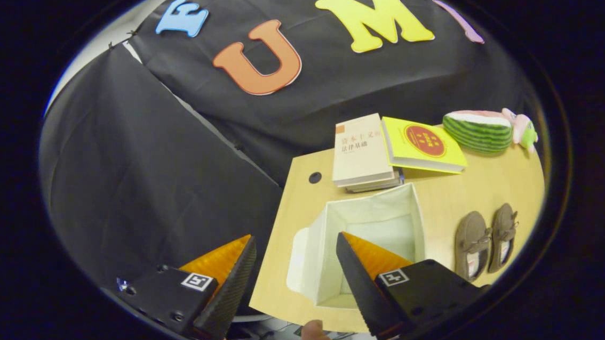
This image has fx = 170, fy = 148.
Q1. Please determine whether the white storage box near (x=373, y=213) is closer to the camera than point (x=253, y=129).
A1. Yep.

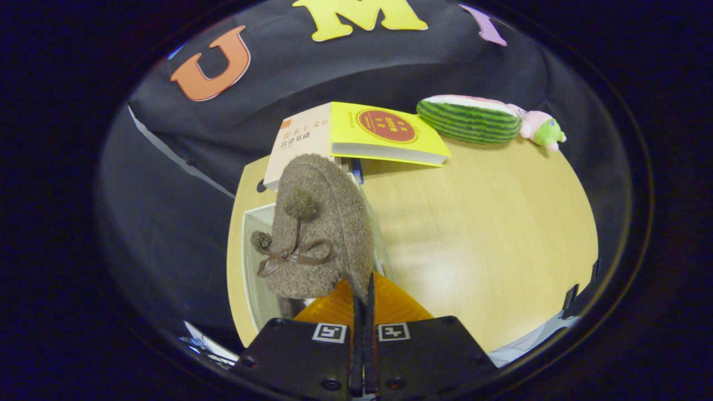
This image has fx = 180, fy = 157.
Q2. Please determine whether the open white storage box near (x=252, y=262) is closer to the camera than the watermelon toy near (x=470, y=118).
A2. Yep.

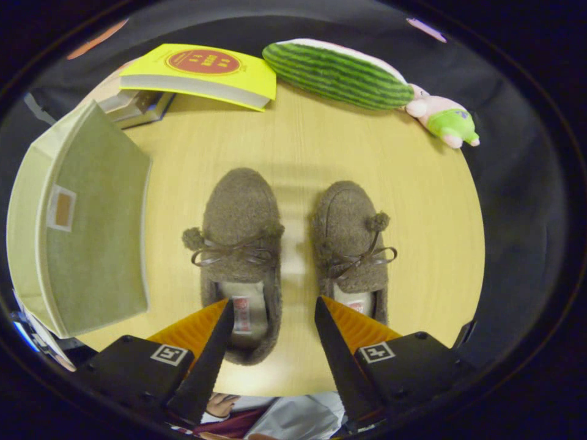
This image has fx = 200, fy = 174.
Q3. Please determine whether point (x=110, y=184) is closer to the camera than point (x=265, y=90).
A3. Yep.

